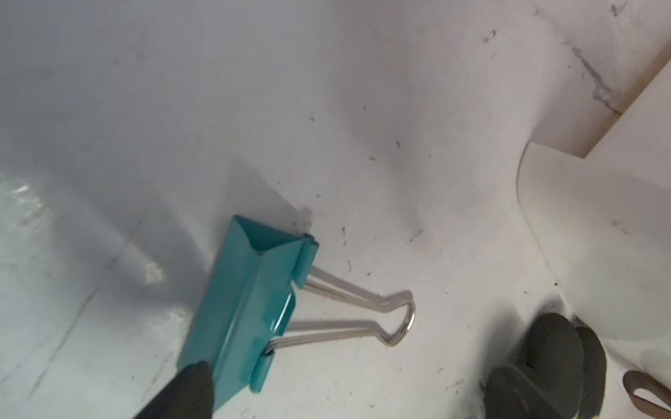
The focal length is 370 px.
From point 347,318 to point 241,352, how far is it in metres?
0.042

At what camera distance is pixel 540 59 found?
0.129 m

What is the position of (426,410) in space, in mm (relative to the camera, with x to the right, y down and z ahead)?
(43, 86, 180)

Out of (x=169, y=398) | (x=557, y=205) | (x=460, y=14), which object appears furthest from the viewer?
(x=557, y=205)

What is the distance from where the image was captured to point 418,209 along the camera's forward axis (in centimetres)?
13.3

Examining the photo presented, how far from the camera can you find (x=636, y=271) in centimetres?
12.0

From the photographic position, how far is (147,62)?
0.284ft

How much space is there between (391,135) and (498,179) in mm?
54

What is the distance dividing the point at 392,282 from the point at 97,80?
0.353 feet

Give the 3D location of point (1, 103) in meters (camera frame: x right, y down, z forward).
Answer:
(-0.069, -0.021, 0.080)

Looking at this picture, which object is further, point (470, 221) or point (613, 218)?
point (470, 221)

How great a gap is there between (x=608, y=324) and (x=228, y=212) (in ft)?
0.584

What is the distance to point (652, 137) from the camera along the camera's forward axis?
0.430ft

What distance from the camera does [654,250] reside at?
10.6cm

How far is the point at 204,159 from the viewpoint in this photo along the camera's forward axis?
0.327ft

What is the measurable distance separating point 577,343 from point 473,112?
126mm

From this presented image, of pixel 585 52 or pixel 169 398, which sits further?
pixel 585 52

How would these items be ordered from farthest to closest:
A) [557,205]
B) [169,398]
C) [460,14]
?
[557,205] > [460,14] > [169,398]

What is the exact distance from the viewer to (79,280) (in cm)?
10.1

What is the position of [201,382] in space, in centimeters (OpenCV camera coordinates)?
(-3.3, 4.0, 9.9)

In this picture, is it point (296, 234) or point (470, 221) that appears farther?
point (470, 221)

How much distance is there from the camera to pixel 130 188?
3.79 inches

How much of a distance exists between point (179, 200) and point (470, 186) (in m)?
0.100
